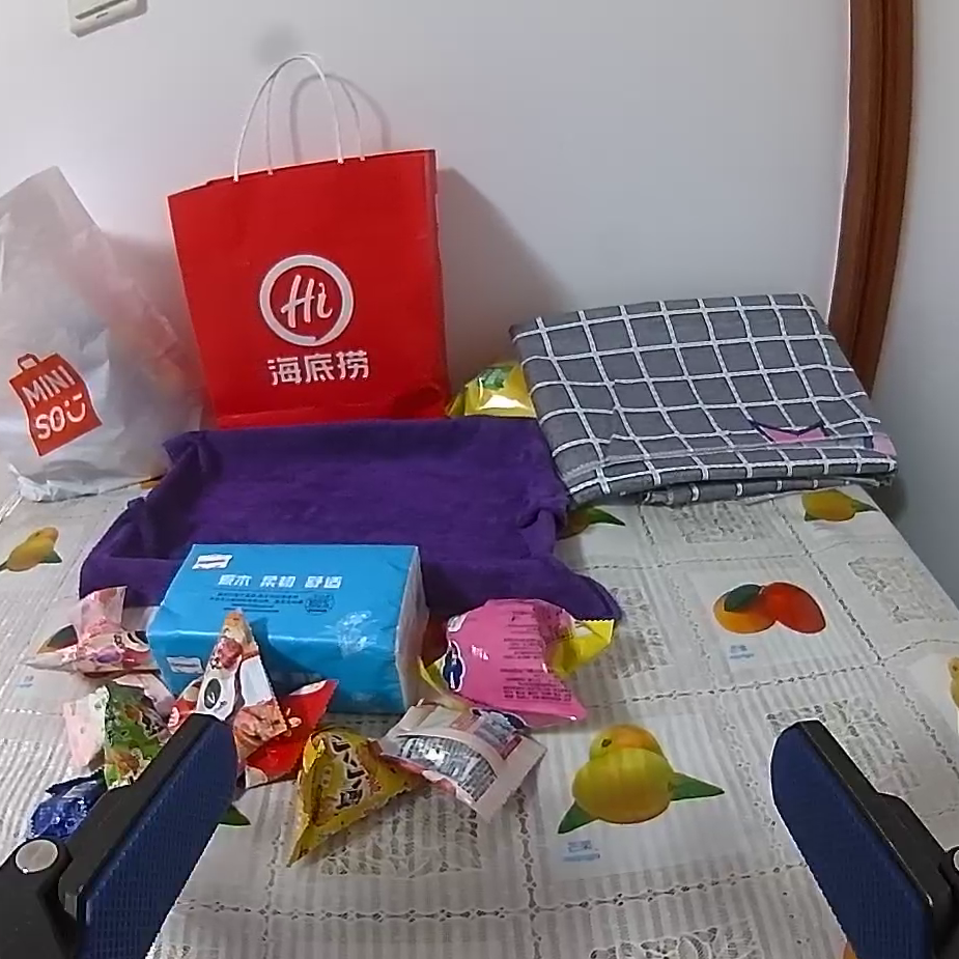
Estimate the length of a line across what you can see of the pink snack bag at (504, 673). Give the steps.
Real span ≈ 6.0 cm
Edge pixels: (495, 599), (510, 715)
Span in pixels = √((510 - 495)² + (715 - 599)²) = 117 px
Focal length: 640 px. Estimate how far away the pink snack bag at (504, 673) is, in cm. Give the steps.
Distance from the camera = focal length × real span / span in pixels = 640 × 6.0 / 117 = 32.8 cm
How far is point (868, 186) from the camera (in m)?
0.530
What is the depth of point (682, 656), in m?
0.376
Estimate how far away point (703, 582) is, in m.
0.432
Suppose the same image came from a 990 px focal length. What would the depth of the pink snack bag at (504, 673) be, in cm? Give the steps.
Distance from the camera = focal length × real span / span in pixels = 990 × 6.0 / 117 = 50.8 cm
